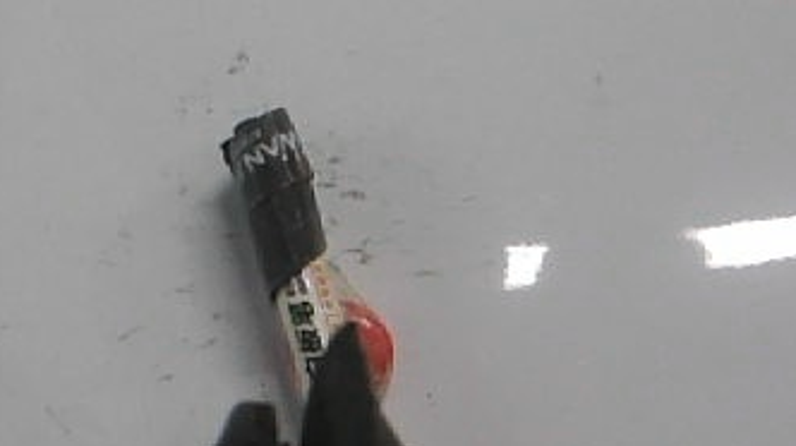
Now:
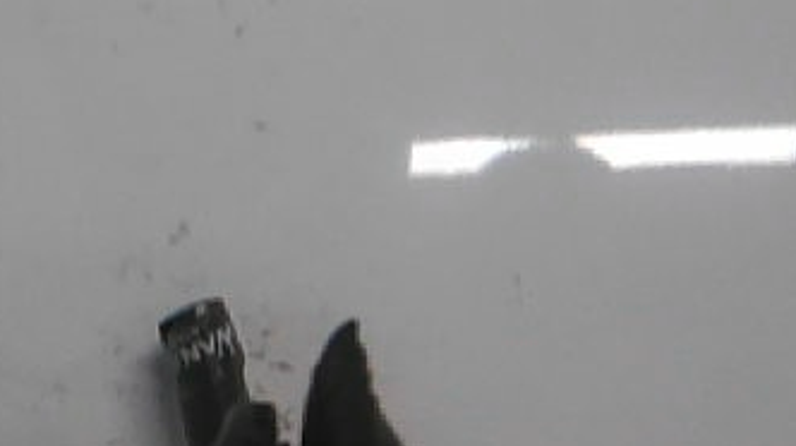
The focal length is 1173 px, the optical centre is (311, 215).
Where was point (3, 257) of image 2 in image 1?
[58, 102]
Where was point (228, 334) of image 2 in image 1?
[293, 140]
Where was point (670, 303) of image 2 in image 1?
[779, 84]
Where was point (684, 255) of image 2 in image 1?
[789, 30]
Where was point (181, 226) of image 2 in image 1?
[239, 53]
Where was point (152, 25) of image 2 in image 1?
out of view
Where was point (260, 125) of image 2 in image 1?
out of view
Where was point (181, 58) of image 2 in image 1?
out of view
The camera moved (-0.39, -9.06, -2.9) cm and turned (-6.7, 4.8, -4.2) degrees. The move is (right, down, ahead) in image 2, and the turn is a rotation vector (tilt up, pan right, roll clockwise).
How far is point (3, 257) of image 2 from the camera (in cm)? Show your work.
Same point in image 1: (58, 102)
Lens distortion: small
With the camera's turn undone = (58, 102) rotated by (6.7, -4.8, 4.2) degrees = (-38, -66)
Disparity in y = -66 - 257 = -323 px
Pixels from centre = -66 - 215 = -281 px
Depth = (focal length * move down - pixels from centre * move ahead) / disparity = (1173 * (-9.06) - (-281) * (-2.9)) / (-323) = (-10627.38 - 814.9) / (-323) = -11442.28 / (-323) = 35.4 cm
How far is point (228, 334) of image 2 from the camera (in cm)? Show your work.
Same point in image 1: (293, 140)
Lens distortion: small
With the camera's turn undone = (293, 140) rotated by (6.7, -4.8, 4.2) degrees = (204, -5)
Disparity in y = -5 - 334 = -339 px
Pixels from centre = -5 - 215 = -220 px
Depth = (focal length * move down - pixels from centre * move ahead) / disparity = (1173 * (-9.06) - (-220) * (-2.9)) / (-339) = (-10627.38 - 638) / (-339) = -11265.38 / (-339) = 33.2 cm
